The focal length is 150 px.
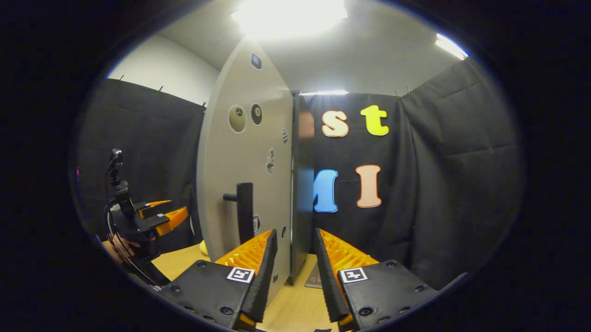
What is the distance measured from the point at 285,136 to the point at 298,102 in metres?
0.181

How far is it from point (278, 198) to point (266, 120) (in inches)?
8.43

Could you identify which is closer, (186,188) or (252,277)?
(252,277)

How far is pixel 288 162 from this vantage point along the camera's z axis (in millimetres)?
437

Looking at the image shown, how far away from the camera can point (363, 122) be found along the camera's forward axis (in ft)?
2.895

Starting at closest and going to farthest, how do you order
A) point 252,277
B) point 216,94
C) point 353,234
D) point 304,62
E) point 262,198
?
point 252,277 < point 216,94 < point 262,198 < point 353,234 < point 304,62

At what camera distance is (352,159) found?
2.836 feet

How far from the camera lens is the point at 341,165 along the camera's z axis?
34.31 inches

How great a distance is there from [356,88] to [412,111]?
0.540 m

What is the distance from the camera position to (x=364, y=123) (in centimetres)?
87.8

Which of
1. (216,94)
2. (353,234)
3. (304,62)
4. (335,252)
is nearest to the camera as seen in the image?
(335,252)

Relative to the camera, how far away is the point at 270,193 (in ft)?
1.052

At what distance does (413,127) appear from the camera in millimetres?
702

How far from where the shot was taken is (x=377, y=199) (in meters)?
0.795

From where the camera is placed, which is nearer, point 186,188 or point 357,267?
point 357,267

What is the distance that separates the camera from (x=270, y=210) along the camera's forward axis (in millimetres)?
318

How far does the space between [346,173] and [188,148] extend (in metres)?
1.207

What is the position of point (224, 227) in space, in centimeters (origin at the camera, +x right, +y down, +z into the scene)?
(-9.8, 8.9, 17.0)

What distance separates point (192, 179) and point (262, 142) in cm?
105.1

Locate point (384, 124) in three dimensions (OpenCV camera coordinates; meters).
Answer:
(0.607, -0.355, 0.845)

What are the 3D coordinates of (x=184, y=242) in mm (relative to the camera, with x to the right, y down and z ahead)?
(-971, 721, 849)

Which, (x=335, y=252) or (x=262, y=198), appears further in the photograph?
(x=262, y=198)

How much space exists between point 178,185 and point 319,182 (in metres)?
1.078
